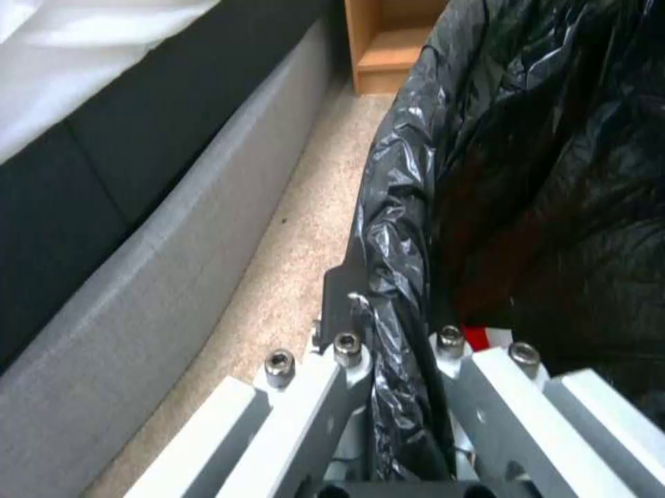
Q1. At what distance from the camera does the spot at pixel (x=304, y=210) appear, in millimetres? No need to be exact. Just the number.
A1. 636

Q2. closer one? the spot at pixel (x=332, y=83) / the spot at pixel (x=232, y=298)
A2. spot at pixel (x=232, y=298)

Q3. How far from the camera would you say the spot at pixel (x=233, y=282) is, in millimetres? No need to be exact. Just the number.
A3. 549

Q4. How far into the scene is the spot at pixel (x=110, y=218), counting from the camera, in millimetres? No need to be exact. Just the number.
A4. 393

